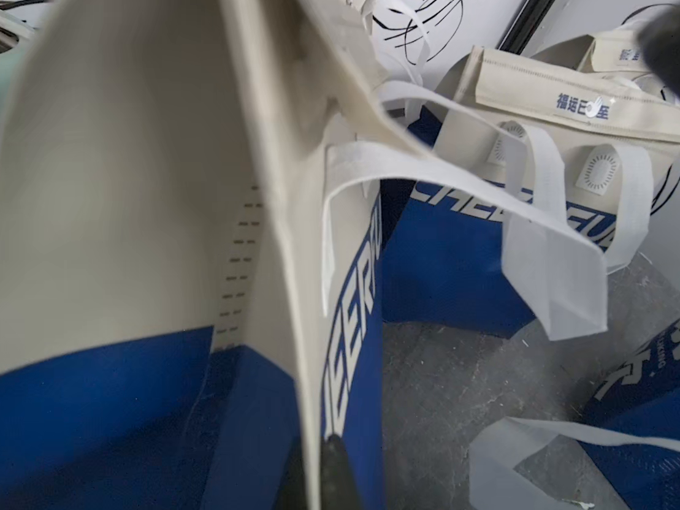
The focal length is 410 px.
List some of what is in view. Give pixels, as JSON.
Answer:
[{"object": "cream-and-blue fabric takeout bag", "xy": [113, 230]}]

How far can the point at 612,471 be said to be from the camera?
42.6cm

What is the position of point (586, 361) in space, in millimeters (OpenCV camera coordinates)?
(290, 116, 518)

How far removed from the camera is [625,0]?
65.5cm

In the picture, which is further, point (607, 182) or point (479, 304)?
point (479, 304)

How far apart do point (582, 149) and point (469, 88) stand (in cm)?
11.4

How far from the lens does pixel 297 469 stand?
3.26 inches

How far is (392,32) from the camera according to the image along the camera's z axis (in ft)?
2.00

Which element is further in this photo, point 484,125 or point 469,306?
point 469,306

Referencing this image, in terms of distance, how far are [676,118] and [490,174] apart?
14.5 cm

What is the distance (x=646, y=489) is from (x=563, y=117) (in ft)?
1.08

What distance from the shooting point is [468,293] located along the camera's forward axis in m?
0.40

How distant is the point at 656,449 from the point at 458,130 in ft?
1.06

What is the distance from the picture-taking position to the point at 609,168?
33.9 cm

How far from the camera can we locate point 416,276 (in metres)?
0.39

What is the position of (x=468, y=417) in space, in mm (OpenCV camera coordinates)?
(122, 146, 420)

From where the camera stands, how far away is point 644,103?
323 mm

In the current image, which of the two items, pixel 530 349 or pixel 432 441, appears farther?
pixel 530 349
